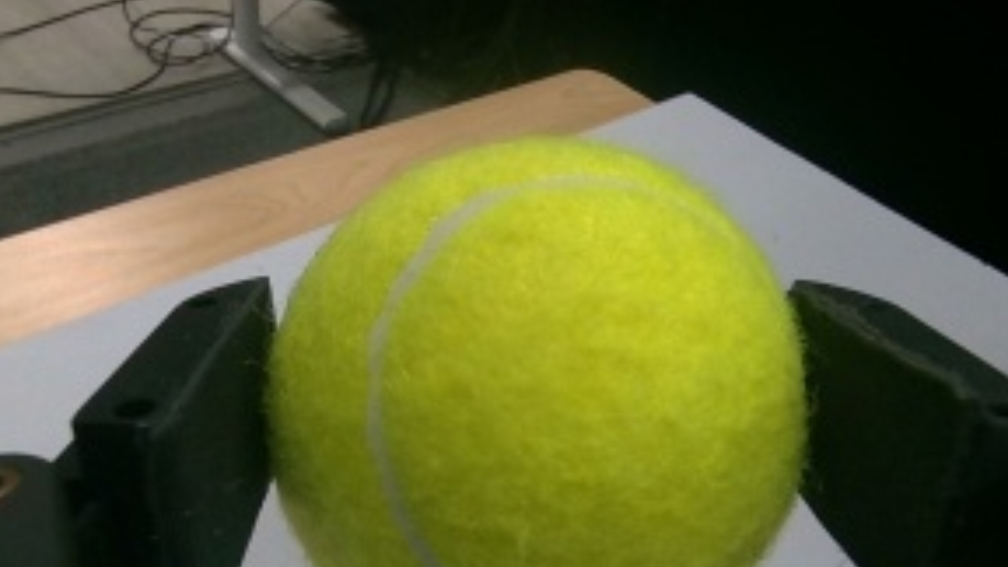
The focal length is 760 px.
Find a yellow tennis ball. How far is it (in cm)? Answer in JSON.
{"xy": [533, 400], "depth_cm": 8.0}
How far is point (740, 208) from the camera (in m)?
0.505
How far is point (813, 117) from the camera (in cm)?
114.9
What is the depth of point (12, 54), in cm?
181.0
